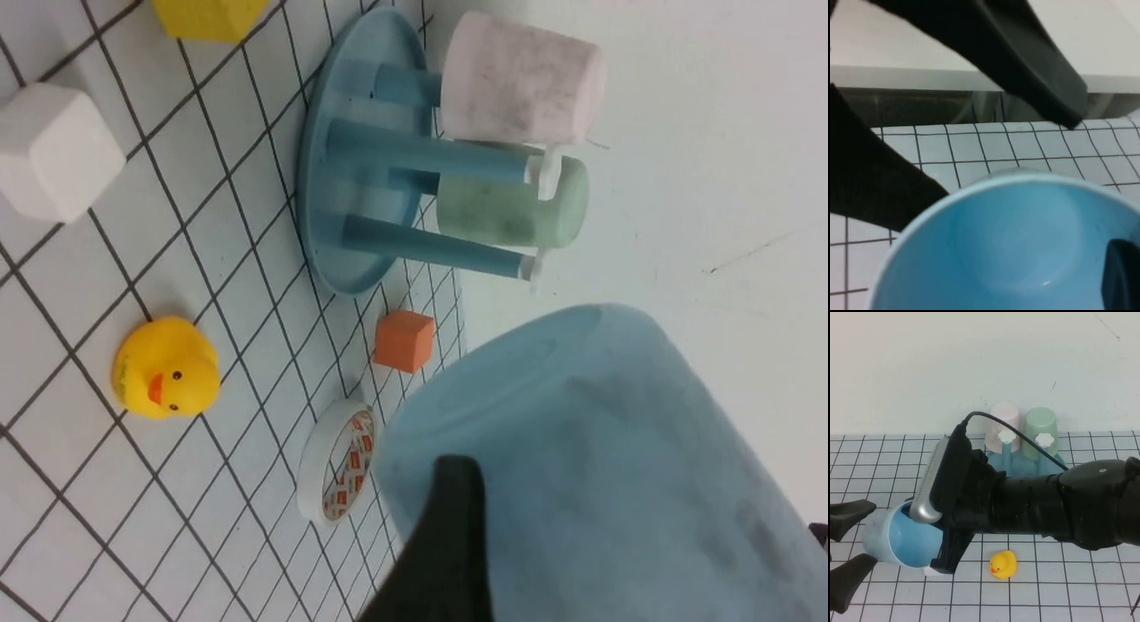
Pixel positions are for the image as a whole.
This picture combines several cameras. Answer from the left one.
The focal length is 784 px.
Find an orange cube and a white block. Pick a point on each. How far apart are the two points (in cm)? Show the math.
Orange cube: pixel (405, 341), depth: about 62.1 cm
White block: pixel (56, 150), depth: about 26.2 cm
Offset across the image: about 13.2 cm
Depth offset = 62.1 - 26.2 = 35.9 cm
Distance = sqrt(offset across the image^2 + depth offset^2) = sqrt(13.2^2 + 35.9^2) = 38.2 cm
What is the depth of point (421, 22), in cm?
58.4
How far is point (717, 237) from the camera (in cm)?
65.2
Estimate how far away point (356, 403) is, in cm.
59.4
